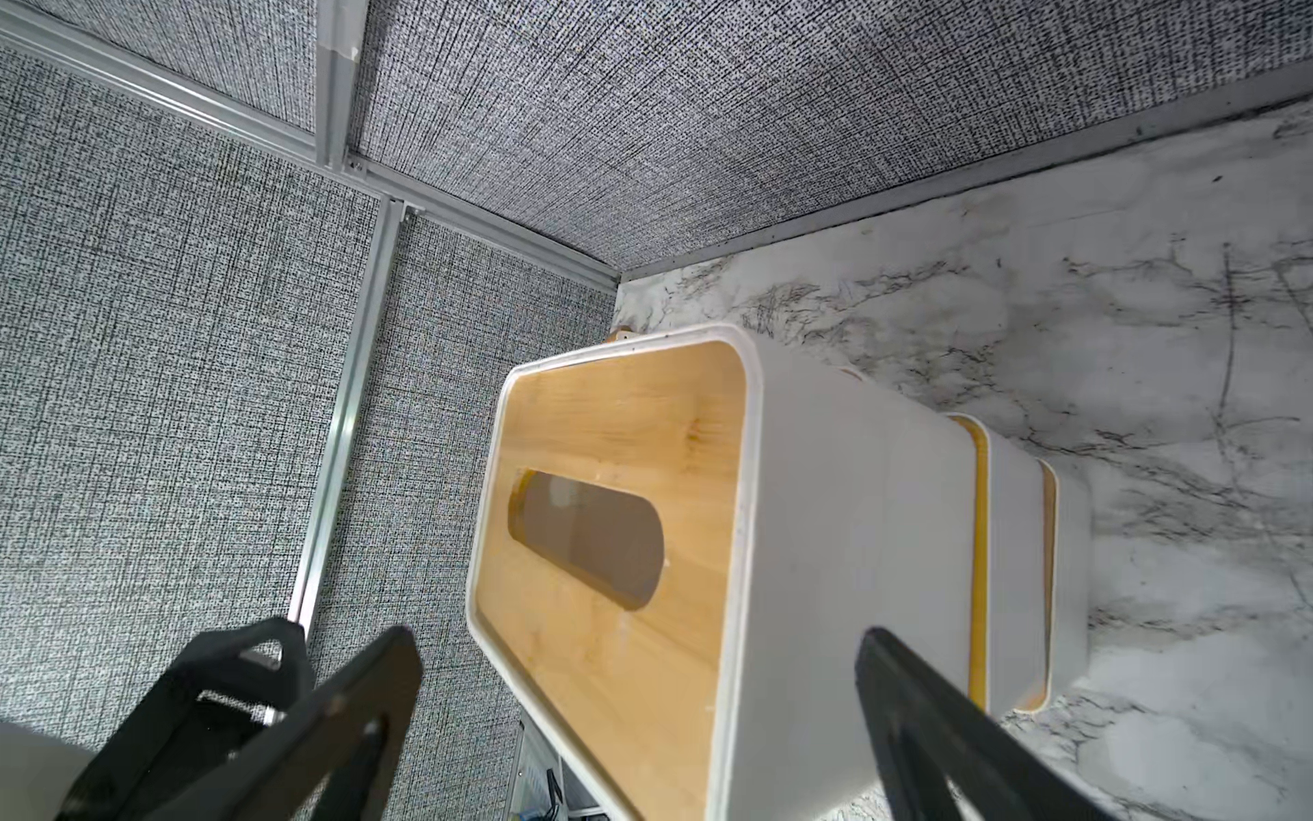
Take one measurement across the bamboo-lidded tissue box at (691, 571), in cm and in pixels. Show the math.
Actual size ≈ 22.5 cm
Edges: (472, 561), (972, 586)
Size in the image = √((972 − 472)² + (586 − 561)²) = 501 px
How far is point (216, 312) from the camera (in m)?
0.61
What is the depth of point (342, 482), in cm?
68.2
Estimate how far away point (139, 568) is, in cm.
57.9
